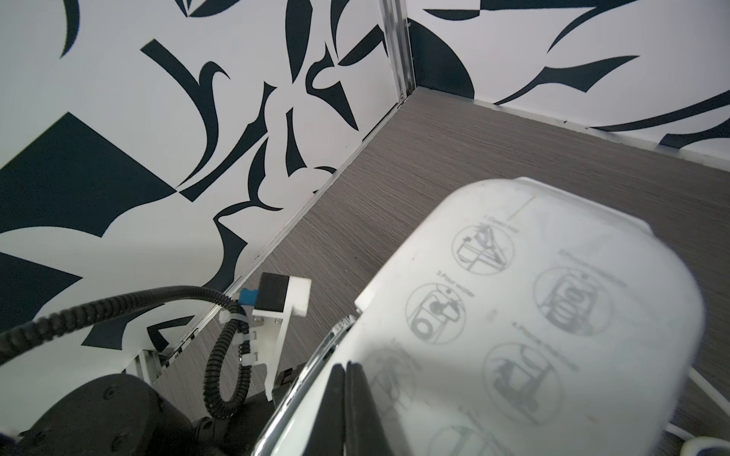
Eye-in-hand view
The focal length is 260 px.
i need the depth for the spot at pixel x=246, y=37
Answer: 13.7 in
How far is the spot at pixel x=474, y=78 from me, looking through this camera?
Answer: 17.5 in
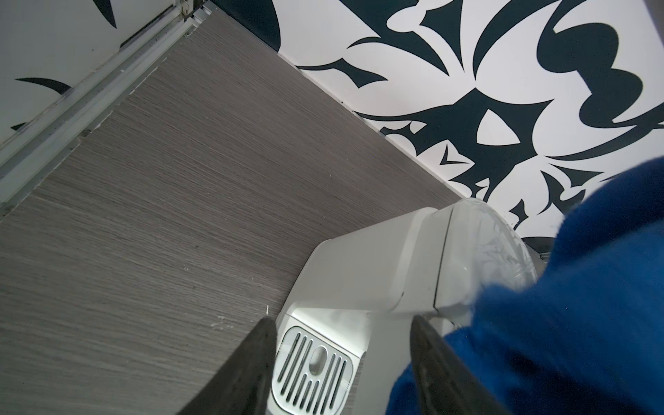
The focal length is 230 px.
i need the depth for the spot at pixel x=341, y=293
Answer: 8.3 in
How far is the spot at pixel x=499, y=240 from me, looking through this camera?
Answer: 6.3 in
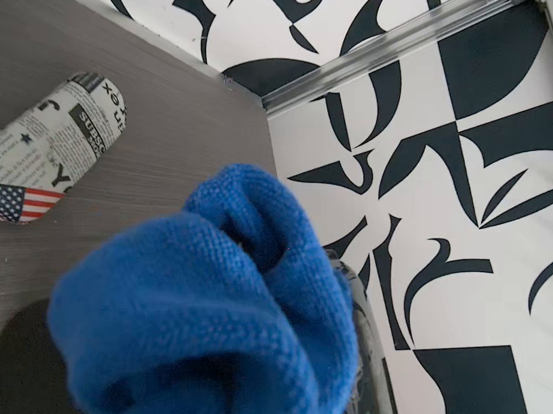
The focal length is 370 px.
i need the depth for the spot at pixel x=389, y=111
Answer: 26.8 in
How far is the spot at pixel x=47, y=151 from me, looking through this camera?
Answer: 10.5 in
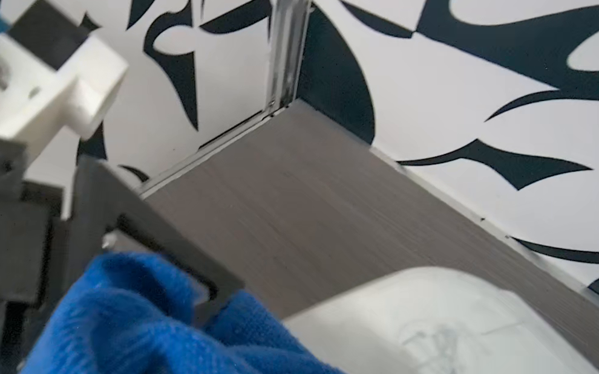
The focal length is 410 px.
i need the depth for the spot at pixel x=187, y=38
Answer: 18.5 in
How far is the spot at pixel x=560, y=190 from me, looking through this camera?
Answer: 18.5 in
